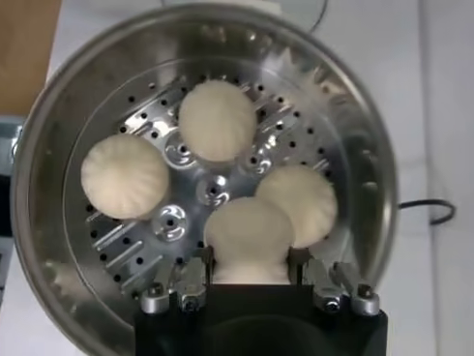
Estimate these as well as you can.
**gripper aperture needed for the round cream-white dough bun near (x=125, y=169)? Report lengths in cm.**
Just about 7.3 centimeters.

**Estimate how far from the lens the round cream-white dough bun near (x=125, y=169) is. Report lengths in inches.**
Estimated at 10.4 inches.

